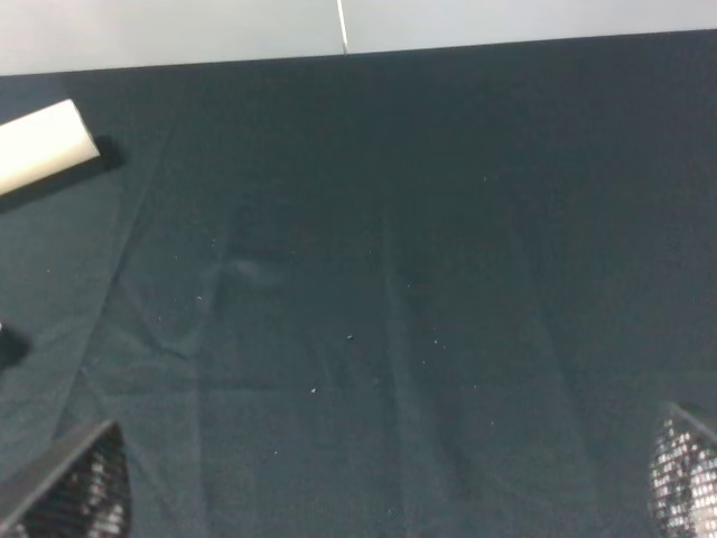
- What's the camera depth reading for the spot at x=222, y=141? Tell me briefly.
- Somewhere near 595 millimeters.
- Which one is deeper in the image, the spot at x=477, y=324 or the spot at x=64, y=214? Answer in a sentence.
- That's the spot at x=64, y=214.
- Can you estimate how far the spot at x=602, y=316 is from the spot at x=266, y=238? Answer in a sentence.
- I get 242 millimeters.
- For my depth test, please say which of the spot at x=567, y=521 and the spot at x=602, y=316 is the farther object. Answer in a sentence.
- The more distant is the spot at x=602, y=316.
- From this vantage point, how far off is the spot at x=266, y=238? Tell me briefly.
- 511 millimeters, roughly.
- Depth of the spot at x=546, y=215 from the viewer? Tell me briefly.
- Around 498 millimeters.
